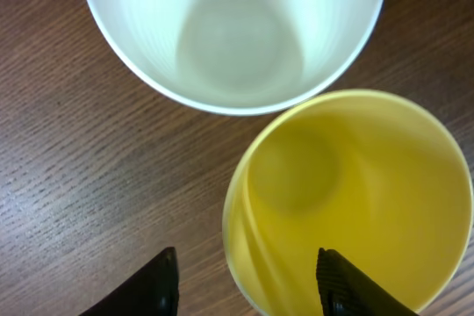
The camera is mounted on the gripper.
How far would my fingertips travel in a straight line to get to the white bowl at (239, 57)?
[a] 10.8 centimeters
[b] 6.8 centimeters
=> [a] 10.8 centimeters
